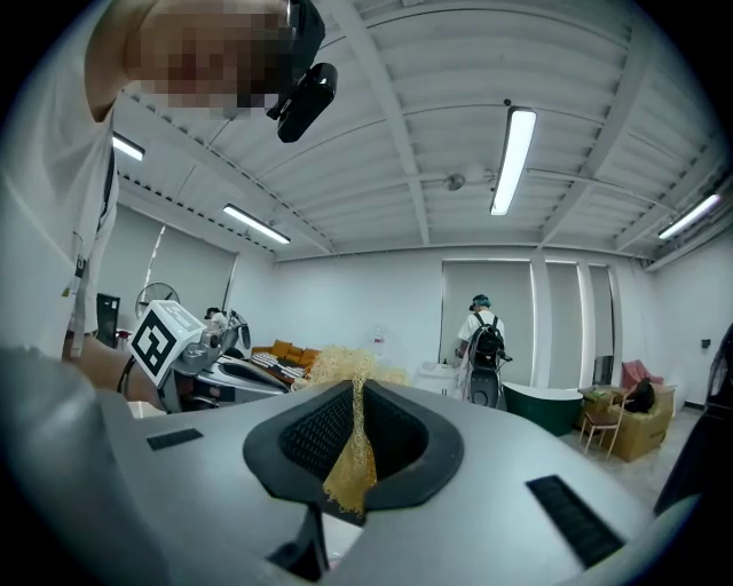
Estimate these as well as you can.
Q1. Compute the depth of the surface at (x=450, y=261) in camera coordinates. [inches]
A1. I'd estimate 106.8 inches.

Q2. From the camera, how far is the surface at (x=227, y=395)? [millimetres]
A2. It's about 141 millimetres away.

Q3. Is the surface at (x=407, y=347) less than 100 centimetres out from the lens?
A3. No

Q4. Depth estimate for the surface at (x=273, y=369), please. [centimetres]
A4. I'd estimate 268.5 centimetres.

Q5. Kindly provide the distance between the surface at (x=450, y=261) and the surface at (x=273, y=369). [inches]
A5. Looks like 140.1 inches.

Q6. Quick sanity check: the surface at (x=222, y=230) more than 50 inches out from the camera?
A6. Yes

